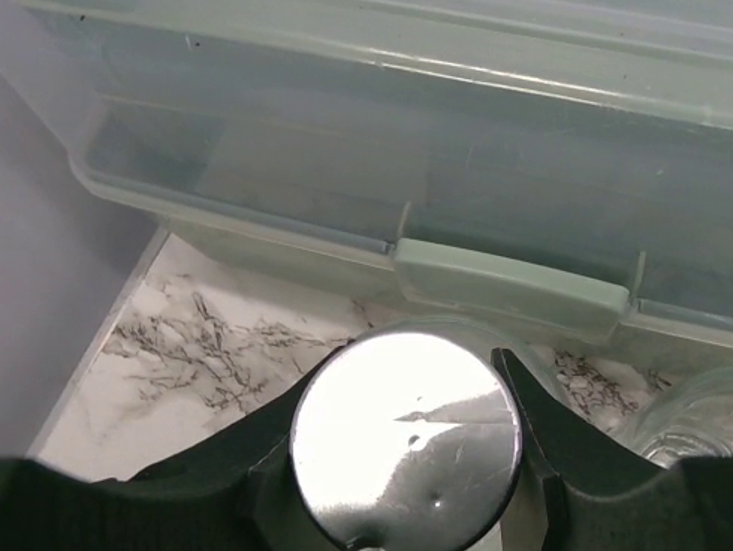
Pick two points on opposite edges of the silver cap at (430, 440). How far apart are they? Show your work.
Real span ~ 3.4 cm
Opposite edges: (298, 484), (516, 412)
Apparent span = sqrt((516 - 298)**2 + (484 - 412)**2) = 230 px
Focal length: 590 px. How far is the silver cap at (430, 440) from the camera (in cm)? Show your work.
Depth = focal length * real span / apparent span = 590 * 3.4 / 230 = 8.7 cm
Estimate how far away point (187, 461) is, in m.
0.078
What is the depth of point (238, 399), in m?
0.343
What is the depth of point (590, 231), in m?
0.213
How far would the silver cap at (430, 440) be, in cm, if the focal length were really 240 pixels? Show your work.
Depth = focal length * real span / apparent span = 240 * 3.4 / 230 = 3.5 cm
